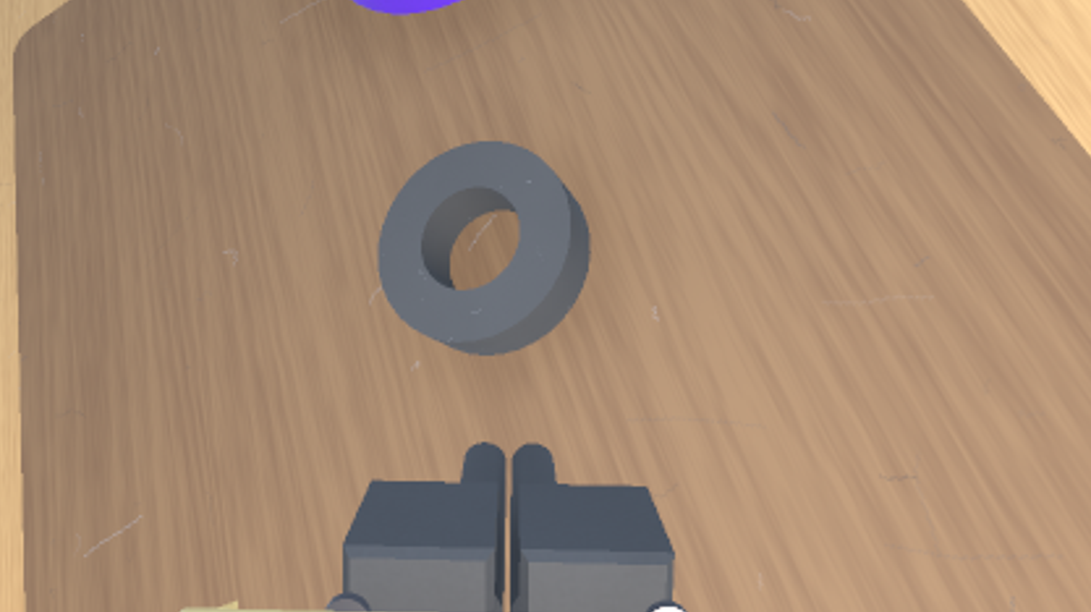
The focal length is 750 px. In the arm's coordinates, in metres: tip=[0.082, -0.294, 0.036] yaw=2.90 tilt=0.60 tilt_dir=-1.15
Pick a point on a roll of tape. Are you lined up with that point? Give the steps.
Roll of tape: pixel (438, 228)
Spot straight below the gripper: (615, 510)
Gap right in the image ≈ -0.050 m
Gap up in the image ≈ 0.082 m
Image right, in the arm's axes = (cos(yaw), sin(yaw)) = (cos(2.90), sin(2.90)) = (-0.971, 0.239)
Image up, in the arm's axes = (-sin(yaw), cos(yaw)) = (-0.239, -0.971)
Move = gap right × image right + gap up × image up = -0.050 × (-0.971, 0.239) + 0.082 × (-0.239, -0.971) = (0.029, -0.092) m
Goal = tip + move = (0.082, -0.294) + (0.029, -0.092) = (0.111, -0.386) m
Distance to move = √(0.029² + (-0.092)²) = 0.096 m
Lined up (within 0.02 m)? 0.096 ≥ 0.02, so no
